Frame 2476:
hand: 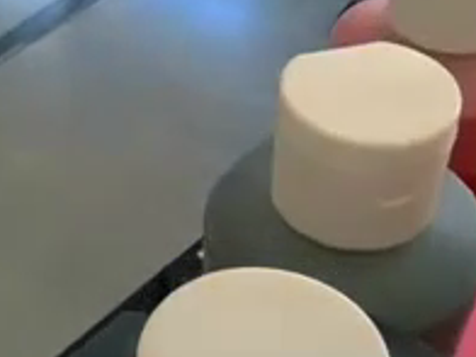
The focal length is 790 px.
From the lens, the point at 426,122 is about 0.12 metres away.
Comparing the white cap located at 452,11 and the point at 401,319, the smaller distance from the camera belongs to the point at 401,319.
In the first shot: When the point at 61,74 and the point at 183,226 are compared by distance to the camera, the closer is the point at 183,226.
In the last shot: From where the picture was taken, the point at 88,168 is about 1.62 metres away.
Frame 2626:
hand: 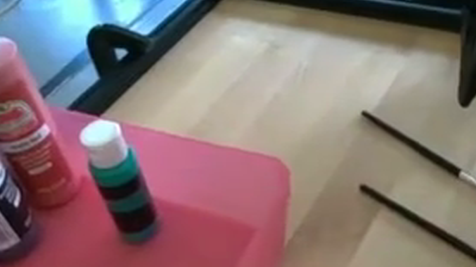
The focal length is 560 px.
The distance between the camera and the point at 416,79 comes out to 0.53 metres.
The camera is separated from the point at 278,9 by 0.66 metres.
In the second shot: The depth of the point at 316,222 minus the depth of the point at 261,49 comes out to -0.19 metres.
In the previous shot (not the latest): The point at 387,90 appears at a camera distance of 0.12 metres.
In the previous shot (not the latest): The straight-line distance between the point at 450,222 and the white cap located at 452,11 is 0.05 metres.
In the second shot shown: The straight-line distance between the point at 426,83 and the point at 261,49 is 0.17 metres.
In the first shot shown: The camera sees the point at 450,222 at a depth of 0.13 metres.
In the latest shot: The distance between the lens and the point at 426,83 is 0.52 metres.
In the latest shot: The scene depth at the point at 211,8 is 0.68 metres.
